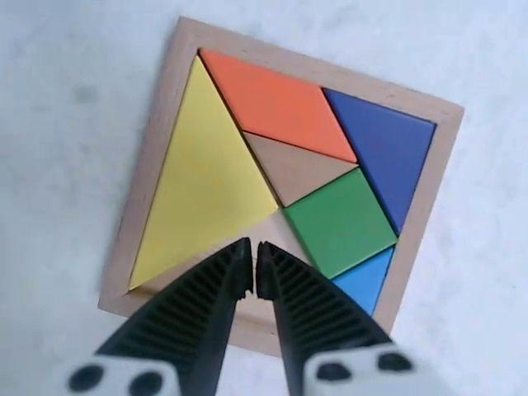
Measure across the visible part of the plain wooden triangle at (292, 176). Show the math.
True span: about 2.4 cm
Opposite edges: (284, 204), (300, 149)
Apparent span = sqrt((300 - 284)^2 + (204 - 149)^2) = 57 px
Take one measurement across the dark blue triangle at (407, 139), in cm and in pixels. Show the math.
True span: about 3.6 cm
Opposite edges: (360, 163), (436, 125)
Apparent span = sqrt((436 - 360)^2 + (163 - 125)^2) = 85 px
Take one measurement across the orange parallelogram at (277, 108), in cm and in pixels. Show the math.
True span: about 2.6 cm
Opposite edges: (268, 137), (288, 76)
Apparent span = sqrt((288 - 268)^2 + (137 - 76)^2) = 64 px
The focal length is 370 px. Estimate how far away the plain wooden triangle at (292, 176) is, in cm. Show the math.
Distance from the camera = focal length * true span / apparent span = 370 * 2.4 / 57 = 15.6 cm
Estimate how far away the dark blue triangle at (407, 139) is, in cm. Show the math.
Distance from the camera = focal length * true span / apparent span = 370 * 3.6 / 85 = 15.7 cm
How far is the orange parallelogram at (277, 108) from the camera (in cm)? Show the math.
Distance from the camera = focal length * true span / apparent span = 370 * 2.6 / 64 = 15.0 cm
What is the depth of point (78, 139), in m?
0.158
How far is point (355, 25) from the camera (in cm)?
15.7
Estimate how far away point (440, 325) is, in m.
0.168
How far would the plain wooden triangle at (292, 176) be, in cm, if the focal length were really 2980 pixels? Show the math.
Distance from the camera = focal length * true span / apparent span = 2980 * 2.4 / 57 = 125.5 cm
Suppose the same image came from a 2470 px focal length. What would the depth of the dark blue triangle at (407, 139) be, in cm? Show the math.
Distance from the camera = focal length * true span / apparent span = 2470 * 3.6 / 85 = 104.6 cm
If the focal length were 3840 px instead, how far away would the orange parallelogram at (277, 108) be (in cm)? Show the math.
Distance from the camera = focal length * true span / apparent span = 3840 * 2.6 / 64 = 156.0 cm
